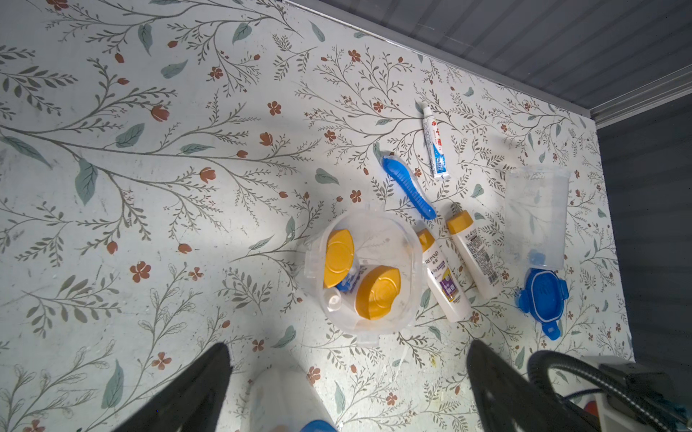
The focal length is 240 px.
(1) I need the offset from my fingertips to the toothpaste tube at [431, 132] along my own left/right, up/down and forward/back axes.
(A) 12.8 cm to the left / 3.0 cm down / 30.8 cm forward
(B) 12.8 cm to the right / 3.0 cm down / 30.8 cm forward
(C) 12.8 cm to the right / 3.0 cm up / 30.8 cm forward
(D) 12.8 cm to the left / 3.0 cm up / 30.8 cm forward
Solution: (C) 12.8 cm to the right / 3.0 cm up / 30.8 cm forward
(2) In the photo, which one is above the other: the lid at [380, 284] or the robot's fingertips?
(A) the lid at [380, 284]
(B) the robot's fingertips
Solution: (A) the lid at [380, 284]
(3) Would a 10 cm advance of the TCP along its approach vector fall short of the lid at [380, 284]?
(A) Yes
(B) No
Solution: (B) No
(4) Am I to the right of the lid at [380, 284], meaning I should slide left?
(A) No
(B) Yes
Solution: (A) No
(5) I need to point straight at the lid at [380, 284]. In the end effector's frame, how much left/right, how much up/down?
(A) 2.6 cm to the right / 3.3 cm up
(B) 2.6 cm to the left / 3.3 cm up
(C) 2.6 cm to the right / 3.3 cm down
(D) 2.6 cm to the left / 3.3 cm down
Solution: (C) 2.6 cm to the right / 3.3 cm down
